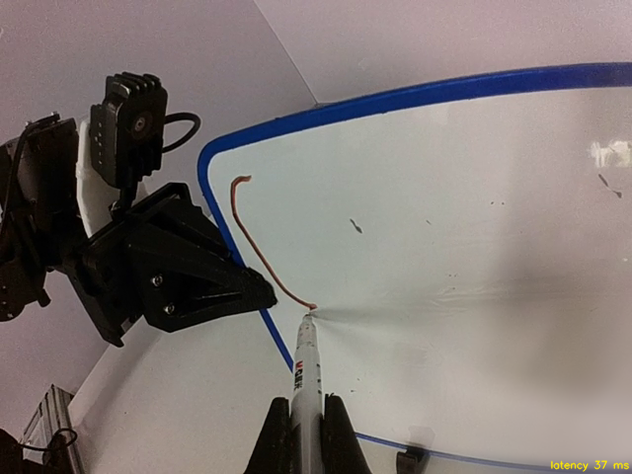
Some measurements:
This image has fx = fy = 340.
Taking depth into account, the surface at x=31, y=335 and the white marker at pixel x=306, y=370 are 54.5cm apart.
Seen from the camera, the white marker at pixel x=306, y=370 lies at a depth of 11.0cm.
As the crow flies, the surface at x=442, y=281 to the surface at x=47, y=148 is 24.1cm.
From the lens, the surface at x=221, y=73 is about 53.9cm away.
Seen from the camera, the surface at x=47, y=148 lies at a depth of 17.4cm.
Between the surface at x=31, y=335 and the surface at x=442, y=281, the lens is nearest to the surface at x=442, y=281.
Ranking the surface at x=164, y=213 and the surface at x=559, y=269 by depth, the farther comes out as the surface at x=164, y=213.
